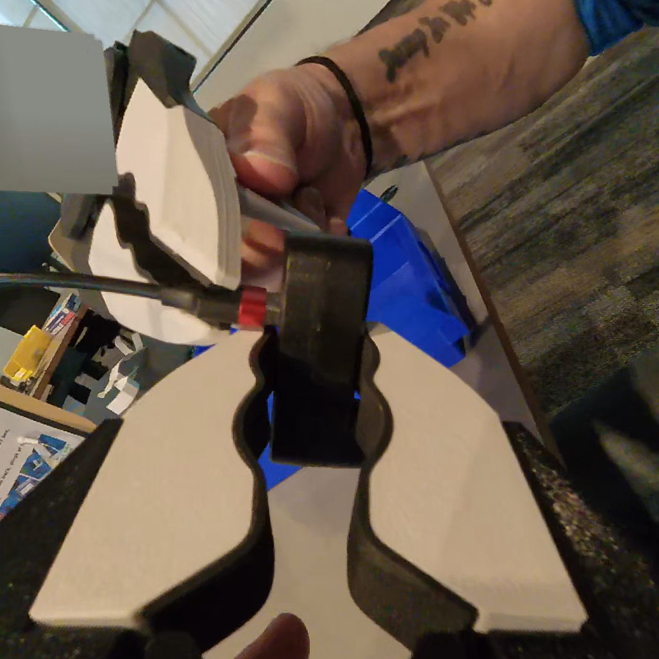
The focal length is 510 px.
1. dist the point at <562, 174> to the point at <637, 315>? Give it in feet. Number only.
2.3
2. Of the point at <508, 243> and the point at <401, 524>, which has the smaller depth?
point at <401, 524>
3. Out of the point at <637, 315> and the point at <619, 406>, which one is the farther away?
point at <637, 315>
4. Measure how far the point at <508, 243> and the point at <401, 524> are from each other. Give it in feet. Number only.
6.0
5. Tell me the distance between the camera and the point at <559, 339>. Give it in feet. Number only.
4.5
6. Range to the point at <562, 174>? Give it in feet. Number only.
5.8
7. what's the real distance the point at <559, 339> to the point at <284, 162>
Give it in feet. Number only.
4.4
8. Checking: how far is the point at <284, 162> from my camera right now? Give it in feet. Number only.
0.6
